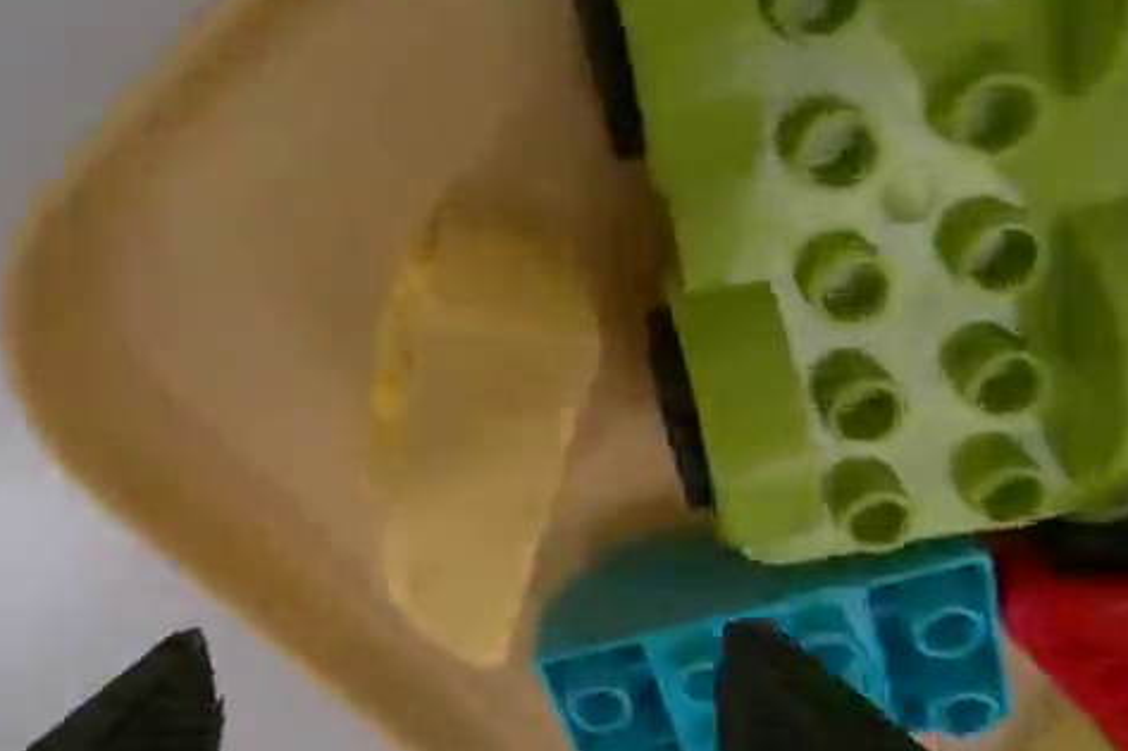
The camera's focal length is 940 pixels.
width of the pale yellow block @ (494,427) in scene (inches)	1.0
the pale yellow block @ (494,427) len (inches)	2.0
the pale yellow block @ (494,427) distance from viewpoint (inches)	4.2
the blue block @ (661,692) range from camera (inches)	5.5
